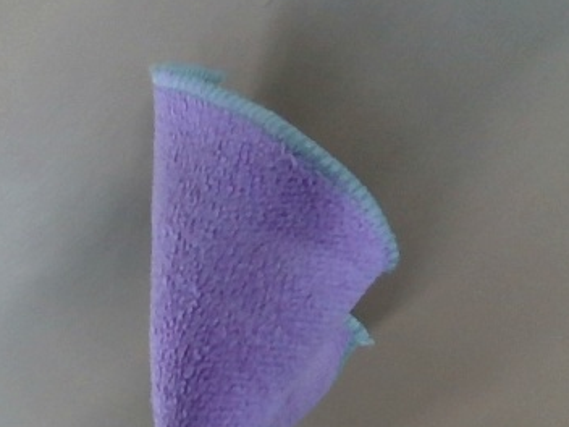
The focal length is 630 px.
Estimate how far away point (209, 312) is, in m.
0.15
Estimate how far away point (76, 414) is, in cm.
37.3
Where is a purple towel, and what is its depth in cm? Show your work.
Location: (270, 240)
Opposite edges: (152, 297), (358, 298)
Size in the image = sqrt((358 - 152)**2 + (298 - 297)**2) = 206 px
Physical size ~ 5.6 cm
Depth = focal length * physical size / size in the image = 630 * 5.6 / 206 = 17.1 cm
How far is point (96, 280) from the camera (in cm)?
32.4
